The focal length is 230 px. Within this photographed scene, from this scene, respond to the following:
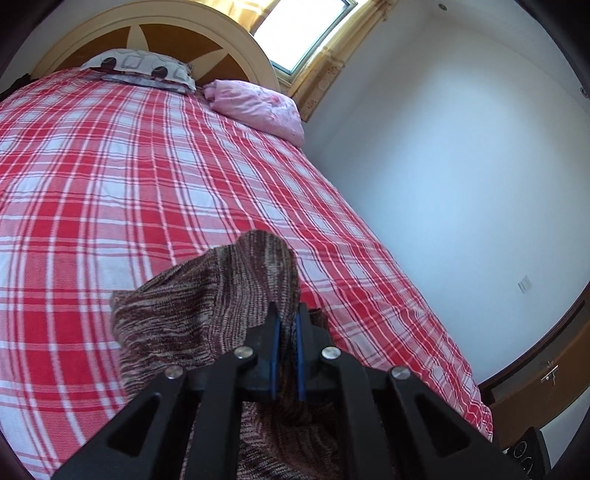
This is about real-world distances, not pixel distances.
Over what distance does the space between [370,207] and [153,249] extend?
170.7cm

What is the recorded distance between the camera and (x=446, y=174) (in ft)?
4.037

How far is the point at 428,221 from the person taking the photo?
134.0 cm

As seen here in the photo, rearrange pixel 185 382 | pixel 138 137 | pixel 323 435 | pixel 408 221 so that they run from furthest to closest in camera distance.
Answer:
1. pixel 408 221
2. pixel 138 137
3. pixel 323 435
4. pixel 185 382

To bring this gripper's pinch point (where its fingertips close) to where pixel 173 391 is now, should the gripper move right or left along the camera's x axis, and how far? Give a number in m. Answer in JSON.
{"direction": "left", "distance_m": 0.035}

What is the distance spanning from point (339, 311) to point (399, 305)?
260 millimetres

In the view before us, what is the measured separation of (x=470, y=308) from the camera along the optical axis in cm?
107.2

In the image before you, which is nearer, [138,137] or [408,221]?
[138,137]

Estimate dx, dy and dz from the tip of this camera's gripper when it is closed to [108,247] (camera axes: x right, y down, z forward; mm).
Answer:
(-214, -41, 76)

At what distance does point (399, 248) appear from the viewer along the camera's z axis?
1497 mm

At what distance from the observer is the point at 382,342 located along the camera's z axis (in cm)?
38.6

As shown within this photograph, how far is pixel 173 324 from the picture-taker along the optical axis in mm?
122

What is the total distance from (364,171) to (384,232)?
56.7 centimetres

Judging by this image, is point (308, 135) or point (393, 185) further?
point (308, 135)

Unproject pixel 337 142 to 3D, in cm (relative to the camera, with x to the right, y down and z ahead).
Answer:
(46.7, -105.0, 194.7)

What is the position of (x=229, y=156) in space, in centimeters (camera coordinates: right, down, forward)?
(-16.1, -26.4, 57.0)

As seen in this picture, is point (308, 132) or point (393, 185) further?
point (308, 132)

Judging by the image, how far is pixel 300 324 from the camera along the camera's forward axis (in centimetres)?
9.9

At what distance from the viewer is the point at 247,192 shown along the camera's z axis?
49.2cm

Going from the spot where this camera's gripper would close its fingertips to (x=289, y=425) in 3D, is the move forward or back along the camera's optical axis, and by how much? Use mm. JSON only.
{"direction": "back", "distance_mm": 48}

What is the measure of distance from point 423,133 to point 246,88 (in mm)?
1323

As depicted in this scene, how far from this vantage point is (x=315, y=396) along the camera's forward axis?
0.063 metres

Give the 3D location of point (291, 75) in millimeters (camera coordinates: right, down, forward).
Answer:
(24, -1357, 1344)

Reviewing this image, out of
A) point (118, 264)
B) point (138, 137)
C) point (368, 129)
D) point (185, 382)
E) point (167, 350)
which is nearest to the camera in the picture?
point (185, 382)

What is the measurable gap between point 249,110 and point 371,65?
1458mm

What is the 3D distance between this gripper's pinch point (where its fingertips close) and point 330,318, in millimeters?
246

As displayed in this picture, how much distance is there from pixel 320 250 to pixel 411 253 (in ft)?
4.056
